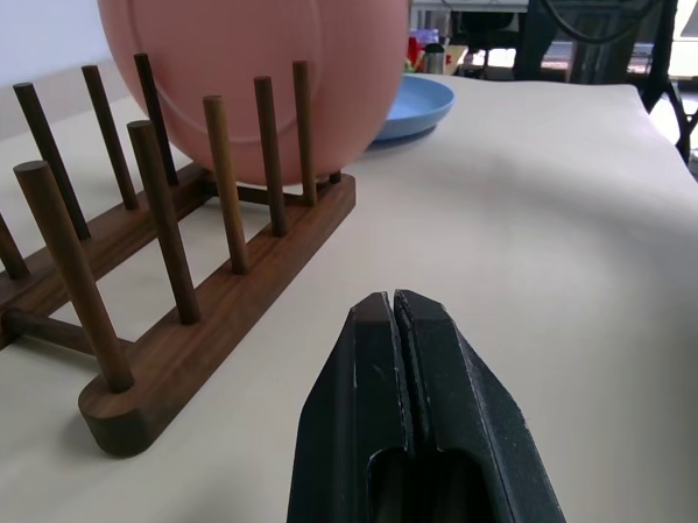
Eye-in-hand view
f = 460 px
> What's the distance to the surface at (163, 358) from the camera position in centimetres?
16.7 centimeters
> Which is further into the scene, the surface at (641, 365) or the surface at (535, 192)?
The surface at (535, 192)
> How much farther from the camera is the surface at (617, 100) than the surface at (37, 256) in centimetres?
33.1 centimeters
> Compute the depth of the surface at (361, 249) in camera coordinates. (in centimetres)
26.7 centimeters
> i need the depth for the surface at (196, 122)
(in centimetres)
28.1 centimeters
